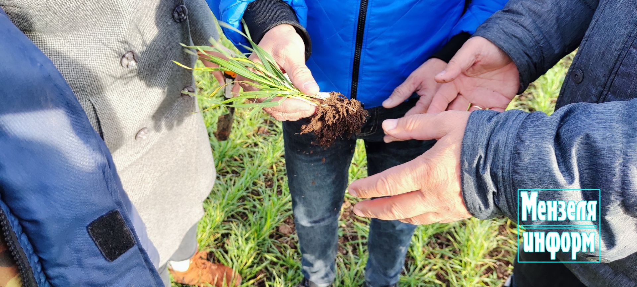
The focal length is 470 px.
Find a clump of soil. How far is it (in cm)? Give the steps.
Pixel: (335, 119)
Opposite edges: (301, 134), (362, 105)
Span in pixels = sqrt((362 - 301)**2 + (134 - 105)**2) = 68 px
Physical span ~ 9.0 cm
Depth = focal length * physical span / span in pixels = 470 * 9.0 / 68 = 62.2 cm
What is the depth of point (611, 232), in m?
0.452
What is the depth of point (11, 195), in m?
0.405
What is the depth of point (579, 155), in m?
0.443
